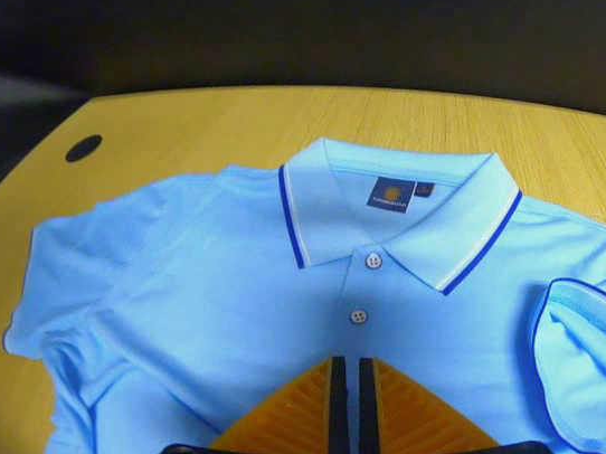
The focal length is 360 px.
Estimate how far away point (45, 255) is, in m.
0.216
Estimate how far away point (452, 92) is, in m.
0.343
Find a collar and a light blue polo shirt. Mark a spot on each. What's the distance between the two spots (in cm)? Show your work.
Collar: at (438, 247), depth ~ 21.3 cm
Light blue polo shirt: at (369, 253), depth ~ 21.4 cm
Offset in the image plane ~ 4.3 cm
Depth offset = 21.4 - 21.3 = 0.1 cm
Distance = sqrt(offset in the image plane**2 + depth offset**2) = sqrt(4.3**2 + 0.1**2) = 4.3 cm
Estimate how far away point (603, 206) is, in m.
0.232
